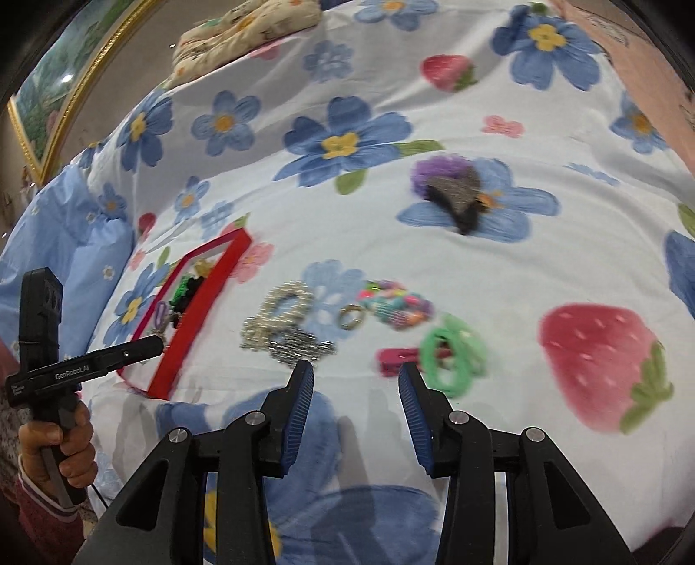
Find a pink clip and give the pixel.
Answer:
[398, 358]

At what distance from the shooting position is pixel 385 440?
0.139 m

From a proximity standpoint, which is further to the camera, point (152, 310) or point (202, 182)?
point (202, 182)

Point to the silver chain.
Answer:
(295, 343)

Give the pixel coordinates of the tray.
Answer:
[198,313]

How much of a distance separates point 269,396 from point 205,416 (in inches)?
5.47

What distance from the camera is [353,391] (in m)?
0.179

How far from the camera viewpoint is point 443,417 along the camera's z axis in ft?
0.253

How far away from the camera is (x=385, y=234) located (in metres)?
0.277

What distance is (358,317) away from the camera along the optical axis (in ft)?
0.745

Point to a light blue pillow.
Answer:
(65,234)

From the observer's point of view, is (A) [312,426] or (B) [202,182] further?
(B) [202,182]

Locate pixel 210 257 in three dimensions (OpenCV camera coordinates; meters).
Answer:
(-0.269, -0.077, 0.452)

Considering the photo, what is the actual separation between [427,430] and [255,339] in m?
0.221

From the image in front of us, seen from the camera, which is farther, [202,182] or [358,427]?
[202,182]

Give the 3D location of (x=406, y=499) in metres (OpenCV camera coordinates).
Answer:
(0.029, 0.110, 0.114)

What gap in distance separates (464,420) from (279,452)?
0.057 meters

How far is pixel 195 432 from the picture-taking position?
0.174m

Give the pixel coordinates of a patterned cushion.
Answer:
(243, 26)

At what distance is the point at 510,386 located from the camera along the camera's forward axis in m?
0.136

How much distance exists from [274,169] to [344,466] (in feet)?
1.851

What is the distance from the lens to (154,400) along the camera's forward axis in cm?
22.5

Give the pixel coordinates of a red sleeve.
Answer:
(47, 527)
